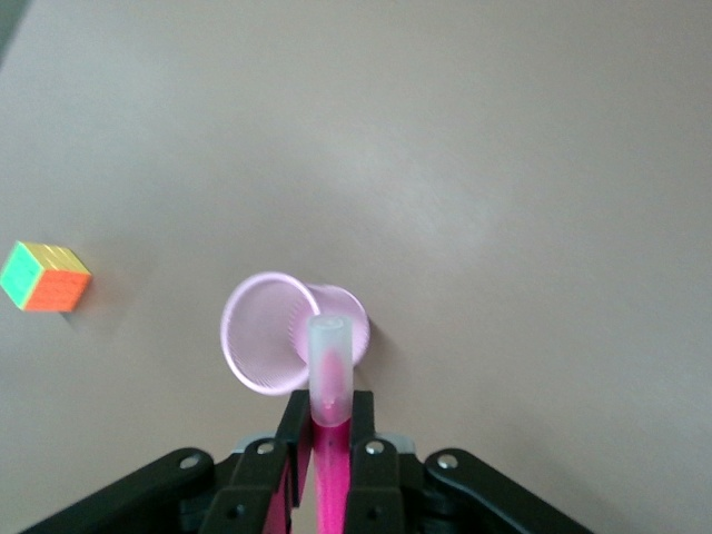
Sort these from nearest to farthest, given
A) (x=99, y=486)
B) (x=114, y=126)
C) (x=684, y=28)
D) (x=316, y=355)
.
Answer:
1. (x=316, y=355)
2. (x=684, y=28)
3. (x=99, y=486)
4. (x=114, y=126)

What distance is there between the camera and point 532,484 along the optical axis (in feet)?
1.09

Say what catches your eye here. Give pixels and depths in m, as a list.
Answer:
- pink marker (333, 472): 0.152 m
- light pink cup (266, 334): 0.385 m

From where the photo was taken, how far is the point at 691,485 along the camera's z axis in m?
0.29

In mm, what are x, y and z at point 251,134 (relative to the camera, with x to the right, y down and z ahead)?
(-116, -149, 466)

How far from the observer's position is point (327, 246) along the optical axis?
16.49 inches

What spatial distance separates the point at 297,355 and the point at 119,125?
1.283 ft

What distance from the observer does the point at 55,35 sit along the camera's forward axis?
62.0cm

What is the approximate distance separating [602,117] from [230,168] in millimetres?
359

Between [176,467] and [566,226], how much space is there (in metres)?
0.32

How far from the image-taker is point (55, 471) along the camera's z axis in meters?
0.54

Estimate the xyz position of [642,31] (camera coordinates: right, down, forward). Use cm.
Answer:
(21.7, -18.4, 32.8)

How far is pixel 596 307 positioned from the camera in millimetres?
325

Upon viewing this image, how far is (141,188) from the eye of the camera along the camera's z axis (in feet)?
1.72

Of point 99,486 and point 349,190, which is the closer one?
point 349,190

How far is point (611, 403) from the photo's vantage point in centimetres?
31.6

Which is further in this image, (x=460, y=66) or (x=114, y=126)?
(x=114, y=126)

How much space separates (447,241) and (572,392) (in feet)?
0.50
